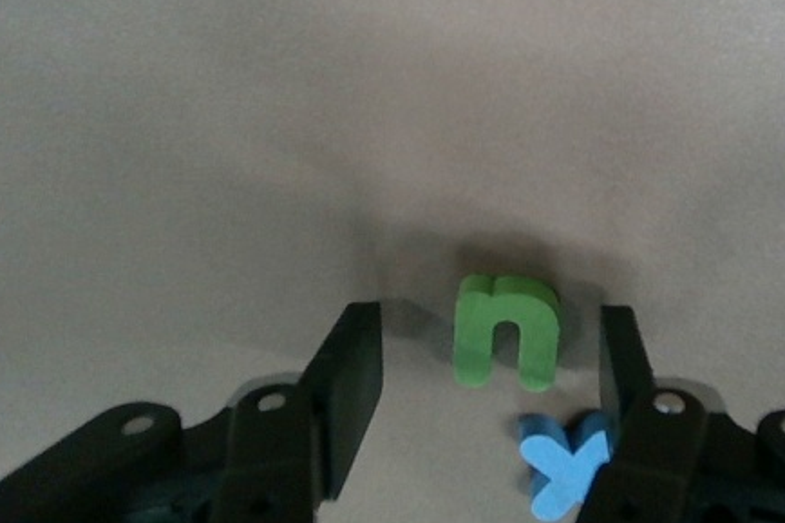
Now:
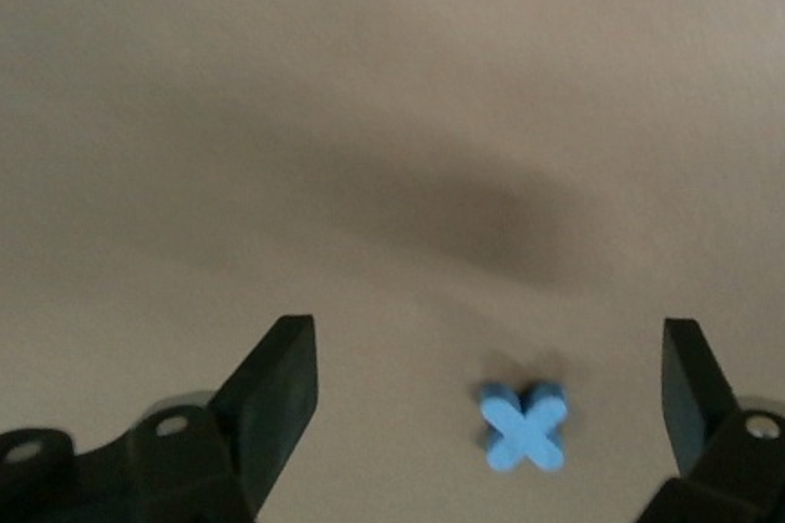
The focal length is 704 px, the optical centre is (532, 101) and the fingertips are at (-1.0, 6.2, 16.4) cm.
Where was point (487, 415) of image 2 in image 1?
[528, 456]
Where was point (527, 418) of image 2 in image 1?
[576, 457]
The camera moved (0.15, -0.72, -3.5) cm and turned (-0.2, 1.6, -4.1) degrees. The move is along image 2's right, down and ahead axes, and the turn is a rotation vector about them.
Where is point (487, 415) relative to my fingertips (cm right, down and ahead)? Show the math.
Same point in image 1: (528, 456)
Lens distortion: small
Without the rotation = (528, 456) rotated by (0.2, -1.6, 4.1) degrees = (483, 451)
Disparity in y = 451 - 415 = 36 px
Pixels from centre = 451 - 101 = 350 px
Depth = (focal length * move down - pixels from centre * move ahead) / disparity = (704 * (-0.72) - 350 * (-3.5)) / 36 = (-506.88 - (-1225)) / 36 = 718.12 / 36 = 19.9 cm
Right of the camera = (x - centre x) * depth / focal length = (487 - 532) * 19.9 / 704 = -1.3 cm
Down from the camera = (y - centre y) * depth / focal length = (415 - 101) * 19.9 / 704 = 8.9 cm
From the fingertips = (right, down, depth) - fingertips = (-1.3, 8.9, 19.9) - (-1.0, 6.2, 16.4) = (-0.3, 2.7, 3.5) cm
Would closing now pinch that exact spot? no
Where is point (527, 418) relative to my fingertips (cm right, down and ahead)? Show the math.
Same point in image 1: (576, 457)
Lens distortion: small
Without the rotation = (576, 457) rotated by (0.2, -1.6, 4.1) degrees = (531, 455)
Disparity in y = 455 - 418 = 37 px
Pixels from centre = 455 - 101 = 354 px
Depth = (focal length * move down - pixels from centre * move ahead) / disparity = (704 * (-0.72) - 354 * (-3.5)) / 37 = (-506.88 - (-1239)) / 37 = 732.12 / 37 = 19.8 cm
Right of the camera = (x - centre x) * depth / focal length = (527 - 532) * 19.8 / 704 = -0.1 cm
Down from the camera = (y - centre y) * depth / focal length = (418 - 101) * 19.8 / 704 = 8.9 cm
From the fingertips = (right, down, depth) - fingertips = (-0.1, 8.9, 19.8) - (-1.0, 6.2, 16.4) = (0.9, 2.7, 3.4) cm
Would closing now pinch that exact spot? no
